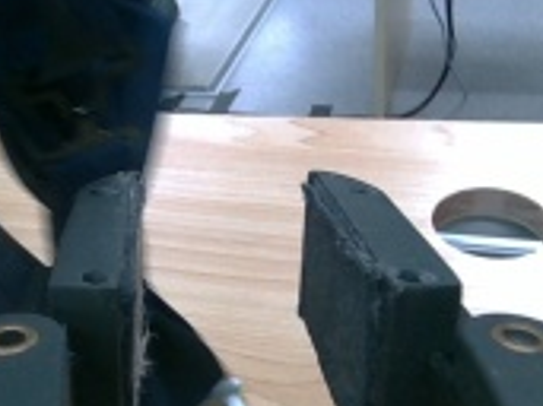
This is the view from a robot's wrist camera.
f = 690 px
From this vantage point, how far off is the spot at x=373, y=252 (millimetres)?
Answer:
82 millimeters
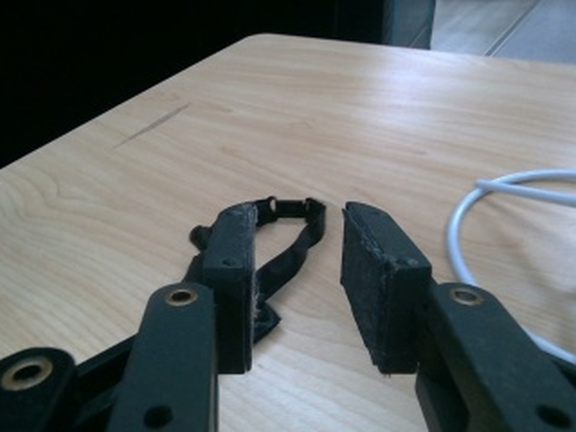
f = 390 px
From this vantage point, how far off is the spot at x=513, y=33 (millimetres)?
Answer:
2113 millimeters
